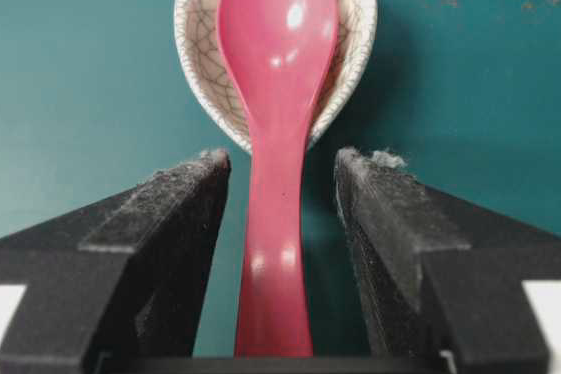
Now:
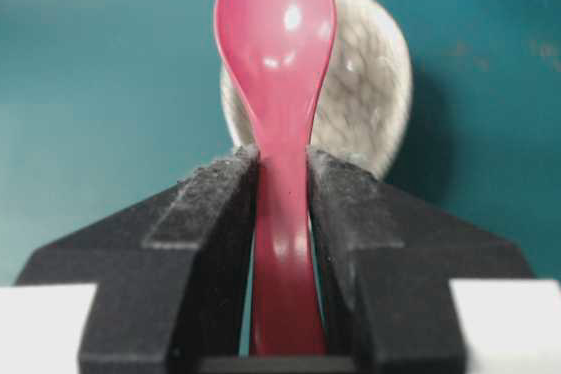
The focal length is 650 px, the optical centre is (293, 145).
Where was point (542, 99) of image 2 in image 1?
[512, 39]
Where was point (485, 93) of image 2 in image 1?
[452, 31]
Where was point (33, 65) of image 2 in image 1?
out of view
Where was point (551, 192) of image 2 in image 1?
[518, 133]
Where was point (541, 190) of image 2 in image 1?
[507, 131]
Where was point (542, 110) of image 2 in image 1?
[511, 50]
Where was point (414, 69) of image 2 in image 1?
[378, 5]
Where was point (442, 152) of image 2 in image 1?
[404, 90]
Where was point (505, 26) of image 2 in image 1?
out of view
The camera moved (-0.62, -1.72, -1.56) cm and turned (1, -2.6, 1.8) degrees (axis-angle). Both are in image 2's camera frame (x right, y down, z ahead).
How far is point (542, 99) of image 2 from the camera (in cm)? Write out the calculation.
In image 1: (512, 39)
Lens distortion: small
Without the rotation = (512, 39) rotated by (-1, 2.6, -1.8) degrees = (541, 42)
Disparity in y = 42 - 99 = -57 px
Pixels from centre = 42 - 145 = -103 px
Depth = (focal length × move down - pixels from centre × move ahead) / disparity = (650 × (-1.72) - (-103) × (-1.56)) / (-57) = (-1118 - 160.68) / (-57) = -1278.68 / (-57) = 22.4 cm
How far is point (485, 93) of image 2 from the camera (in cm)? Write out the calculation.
In image 1: (452, 31)
Lens distortion: small
Without the rotation = (452, 31) rotated by (-1, 2.6, -1.8) degrees = (480, 36)
Disparity in y = 36 - 93 = -57 px
Pixels from centre = 36 - 145 = -109 px
Depth = (focal length × move down - pixels from centre × move ahead) / disparity = (650 × (-1.72) - (-109) × (-1.56)) / (-57) = (-1118 - 170.04) / (-57) = -1288.04 / (-57) = 22.6 cm
